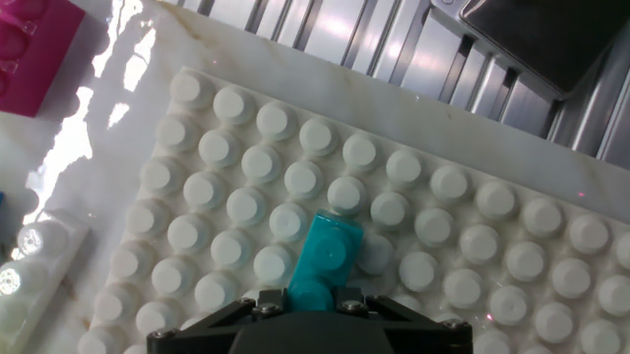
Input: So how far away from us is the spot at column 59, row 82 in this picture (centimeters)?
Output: 35.1cm
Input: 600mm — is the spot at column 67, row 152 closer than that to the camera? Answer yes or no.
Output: yes
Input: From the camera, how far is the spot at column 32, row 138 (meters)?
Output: 0.350m
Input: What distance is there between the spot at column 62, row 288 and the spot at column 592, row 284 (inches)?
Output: 15.3in
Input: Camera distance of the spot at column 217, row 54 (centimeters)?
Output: 34.8cm
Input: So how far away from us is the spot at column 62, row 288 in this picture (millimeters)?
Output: 348mm
